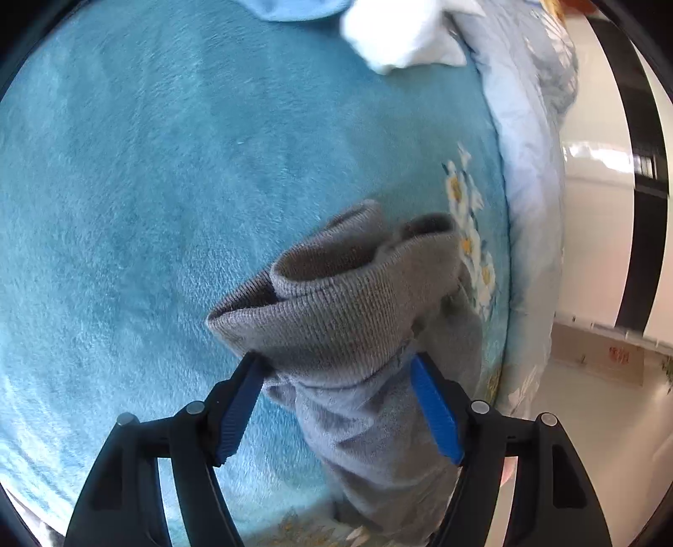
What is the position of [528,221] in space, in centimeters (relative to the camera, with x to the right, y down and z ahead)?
(30.2, -10.2, 30.8)

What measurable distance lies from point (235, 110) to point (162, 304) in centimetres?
8.7

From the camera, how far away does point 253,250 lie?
10.7cm

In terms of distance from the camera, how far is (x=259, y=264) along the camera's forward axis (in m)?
0.109

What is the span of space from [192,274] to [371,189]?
0.107 metres

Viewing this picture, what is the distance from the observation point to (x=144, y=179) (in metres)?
0.072

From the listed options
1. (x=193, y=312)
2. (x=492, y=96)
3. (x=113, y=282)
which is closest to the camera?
(x=113, y=282)

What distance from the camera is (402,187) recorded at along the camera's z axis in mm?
160

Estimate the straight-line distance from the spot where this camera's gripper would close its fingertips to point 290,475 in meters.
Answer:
0.099

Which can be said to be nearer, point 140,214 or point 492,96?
point 140,214

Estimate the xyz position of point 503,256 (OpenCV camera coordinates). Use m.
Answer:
(0.253, -0.047, 0.325)

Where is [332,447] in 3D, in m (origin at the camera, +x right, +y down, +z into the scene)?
(-0.001, 0.094, 0.130)

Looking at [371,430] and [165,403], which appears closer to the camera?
[165,403]

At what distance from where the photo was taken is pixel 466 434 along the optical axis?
0.062 metres

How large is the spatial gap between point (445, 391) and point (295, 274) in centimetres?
7.7

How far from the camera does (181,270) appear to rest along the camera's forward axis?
89 mm

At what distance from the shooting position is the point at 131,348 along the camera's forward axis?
77mm

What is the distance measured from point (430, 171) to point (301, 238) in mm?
127

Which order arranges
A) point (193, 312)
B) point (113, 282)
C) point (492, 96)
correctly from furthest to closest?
point (492, 96)
point (193, 312)
point (113, 282)

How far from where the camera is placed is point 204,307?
0.097 meters

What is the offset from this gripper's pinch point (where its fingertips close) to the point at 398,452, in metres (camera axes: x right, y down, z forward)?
(0.041, 0.071, 0.007)

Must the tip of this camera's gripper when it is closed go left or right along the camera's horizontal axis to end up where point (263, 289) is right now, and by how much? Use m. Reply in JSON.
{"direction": "left", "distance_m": 0.030}

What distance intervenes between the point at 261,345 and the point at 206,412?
0.039m

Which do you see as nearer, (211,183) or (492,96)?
(211,183)

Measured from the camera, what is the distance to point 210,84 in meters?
0.076

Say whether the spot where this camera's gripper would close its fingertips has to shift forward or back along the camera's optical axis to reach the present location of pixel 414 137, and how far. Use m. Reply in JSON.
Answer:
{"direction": "forward", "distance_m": 0.032}

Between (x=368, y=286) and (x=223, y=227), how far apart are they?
0.063 meters
